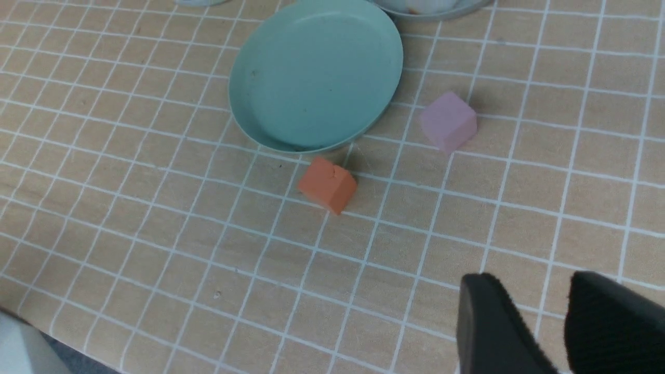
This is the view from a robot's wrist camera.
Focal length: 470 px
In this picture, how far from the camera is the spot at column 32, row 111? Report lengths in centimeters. That's 60.5 centimeters.
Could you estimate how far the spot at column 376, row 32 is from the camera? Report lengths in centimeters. About 48.8 centimeters.
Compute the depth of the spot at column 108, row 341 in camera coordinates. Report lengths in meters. About 0.450 meters from the camera.
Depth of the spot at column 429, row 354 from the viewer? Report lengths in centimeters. Looks like 36.8 centimeters.
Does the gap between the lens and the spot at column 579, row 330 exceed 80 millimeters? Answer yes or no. Yes
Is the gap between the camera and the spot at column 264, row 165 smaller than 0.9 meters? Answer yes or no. Yes
